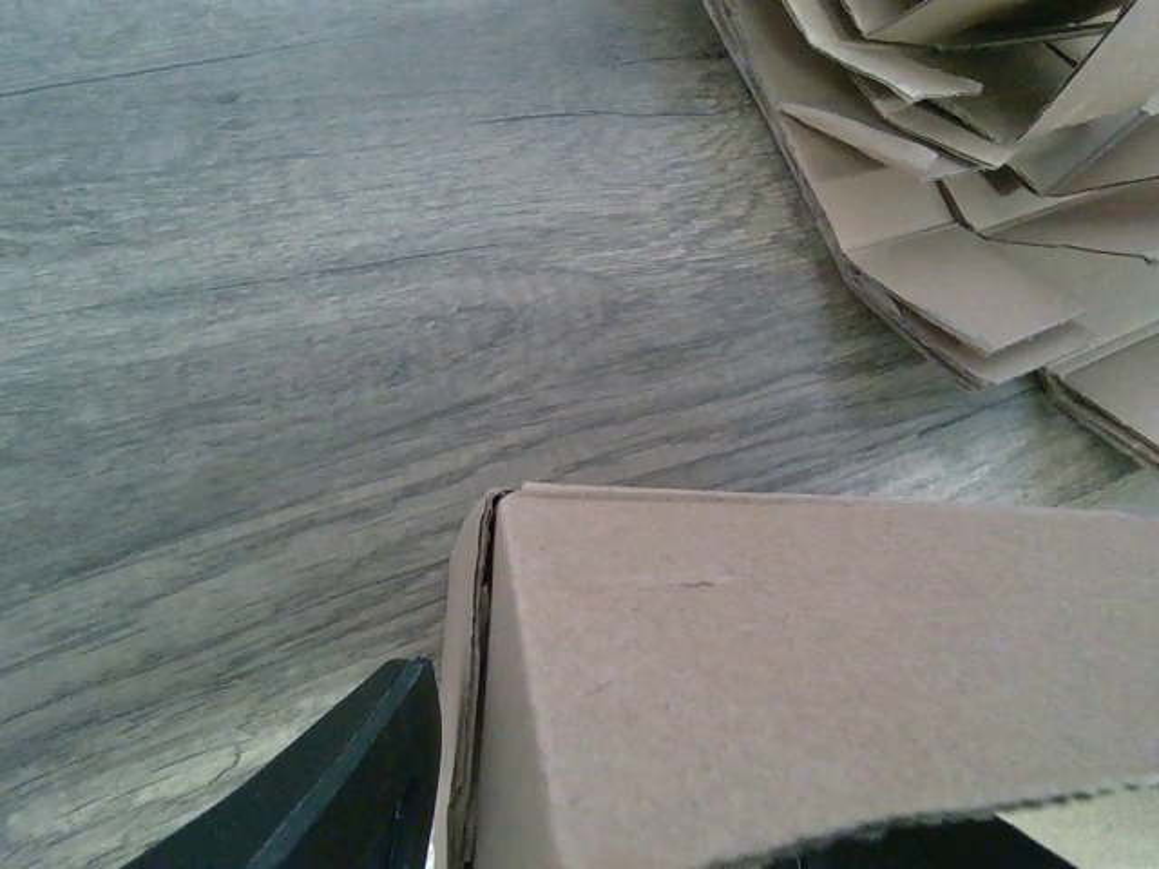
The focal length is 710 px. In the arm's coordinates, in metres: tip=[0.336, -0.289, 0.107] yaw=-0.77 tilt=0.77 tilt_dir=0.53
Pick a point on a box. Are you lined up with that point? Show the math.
Box: pixel (694, 679)
Where the gripper would land if lowered straight down: (591, 699)
Gap right in the image ≈ 0.005 m
Gap up in the image ≈ 0.002 m
Image right, in the arm's axes = (cos(yaw), sin(yaw)) = (cos(-0.77), sin(-0.77)) = (0.718, -0.696)
Image up, in the arm's axes = (-sin(yaw), cos(yaw)) = (0.696, 0.718)
Move = gap right × image right + gap up × image up = 0.005 × (0.718, -0.696) + 0.002 × (0.696, 0.718) = (0.005, -0.002) m
Goal = tip + move = (0.336, -0.289) + (0.005, -0.002) = (0.341, -0.291) m
Distance to move = √(0.005² + (-0.002)²) = 0.005 m
Lined up (within 0.02 m)? 0.005 < 0.02, so yes
